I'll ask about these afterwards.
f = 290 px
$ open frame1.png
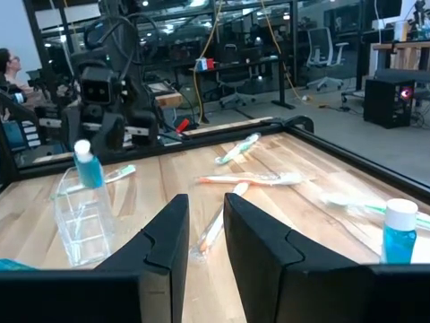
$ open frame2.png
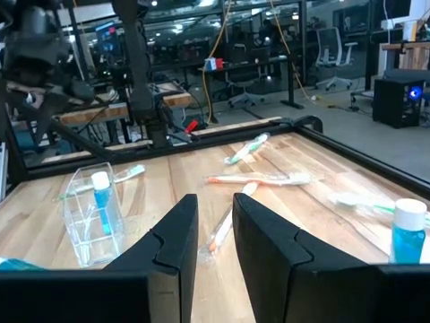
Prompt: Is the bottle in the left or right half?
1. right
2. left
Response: 1

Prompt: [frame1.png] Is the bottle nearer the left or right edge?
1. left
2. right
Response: 1

